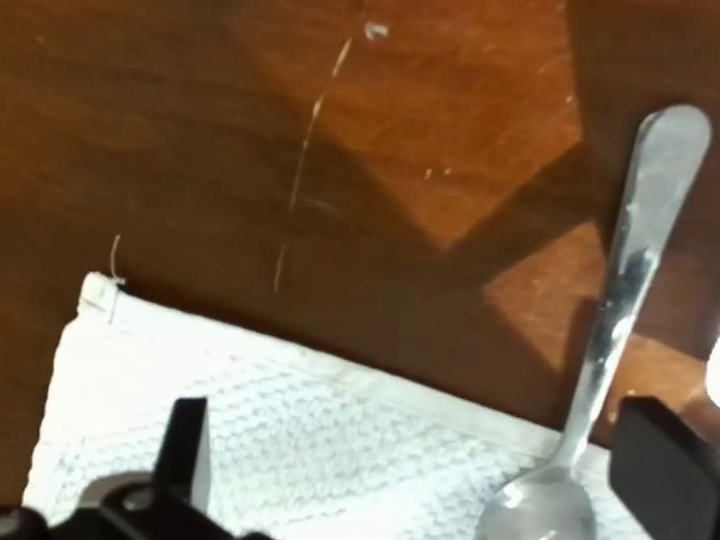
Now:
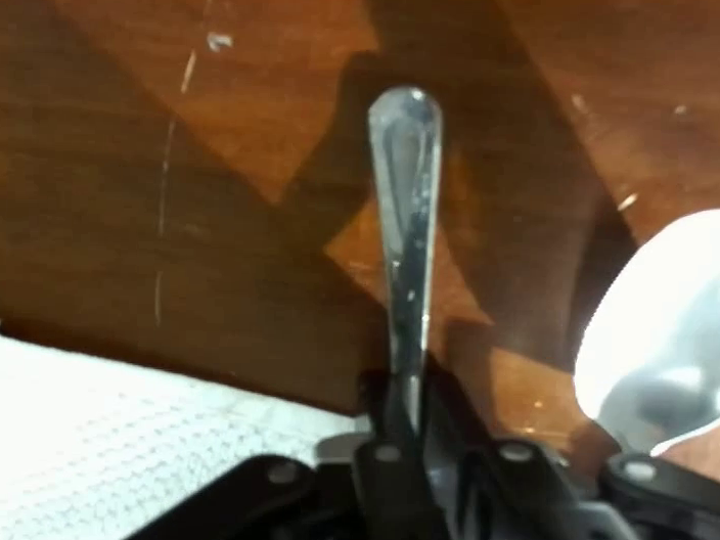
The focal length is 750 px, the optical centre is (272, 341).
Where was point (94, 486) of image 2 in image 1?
hidden
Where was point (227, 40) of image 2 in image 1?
[384, 30]
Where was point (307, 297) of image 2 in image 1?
[424, 277]
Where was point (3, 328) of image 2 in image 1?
[128, 287]
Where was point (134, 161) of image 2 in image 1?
[276, 137]
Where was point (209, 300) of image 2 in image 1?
[329, 274]
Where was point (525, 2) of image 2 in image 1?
[675, 15]
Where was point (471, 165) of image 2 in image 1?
[601, 164]
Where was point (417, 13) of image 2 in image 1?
[570, 18]
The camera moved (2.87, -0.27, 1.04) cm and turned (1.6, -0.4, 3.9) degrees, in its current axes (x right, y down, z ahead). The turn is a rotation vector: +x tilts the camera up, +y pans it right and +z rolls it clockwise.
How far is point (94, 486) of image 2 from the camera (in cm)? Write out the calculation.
Same point in image 1: hidden, so can't triangulate
Depth by eye: about 19.7 cm
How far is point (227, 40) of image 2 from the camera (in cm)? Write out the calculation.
Same point in image 1: (384, 30)
Lens distortion: small
Without the rotation = (384, 30) rotated by (-1.6, 0.4, -3.9) degrees = (368, 47)
Parallax in x = 368 - 227 = 141 px
Pixels from centre = 368 - 272 = 96 px
Depth = (focal length * move right - pixels from centre * move ahead) / parallax = (750 * 2.87 - 96 * 1.04) / 141 = (2152.5 - 99.84) / 141 = 2052.66 / 141 = 14.6 cm
